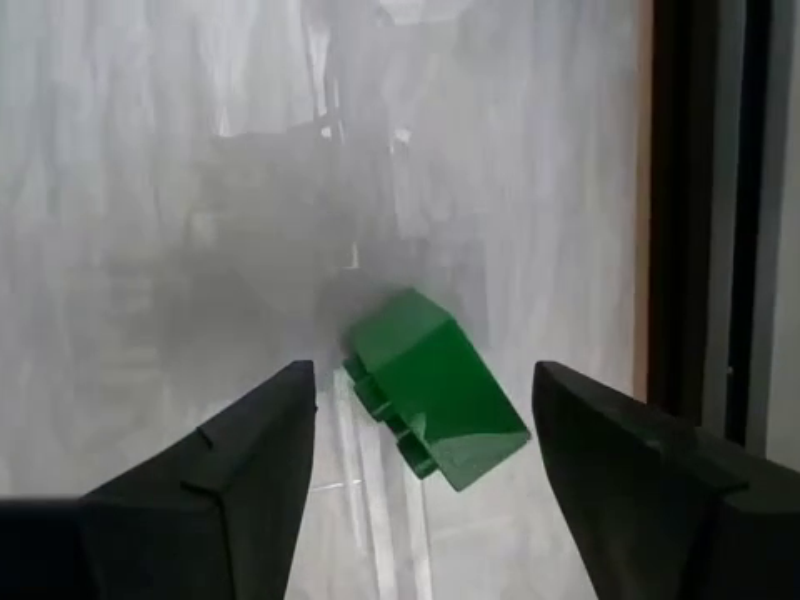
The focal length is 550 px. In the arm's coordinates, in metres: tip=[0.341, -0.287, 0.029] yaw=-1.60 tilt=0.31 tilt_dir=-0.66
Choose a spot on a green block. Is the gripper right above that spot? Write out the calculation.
Green block: at (432, 389)
Going straight down, the gripper lands at: (420, 394)
Error right in the picture: about 0.003 m
Error up in the picture: about 0.000 m
Picture right, in the arm's axes = (cos(yaw), sin(yaw)) = (cos(-1.60), sin(-1.60)) = (-0.029, -1.000)
Picture up, in the arm's axes = (-sin(yaw), cos(yaw)) = (1.000, -0.029)
Move = error right * picture right + error up * picture up = 0.003 * (-0.029, -1.000) + 0.000 * (1.000, -0.029) = (0.000, -0.003) m
New position = tip + move = (0.341, -0.287) + (0.000, -0.003) = (0.341, -0.290) m
Length of the move = sqrt(0.000^2 + (-0.003)^2) = 0.003 m
Lined up (within 0.02 m)? 0.003 < 0.02, so yes
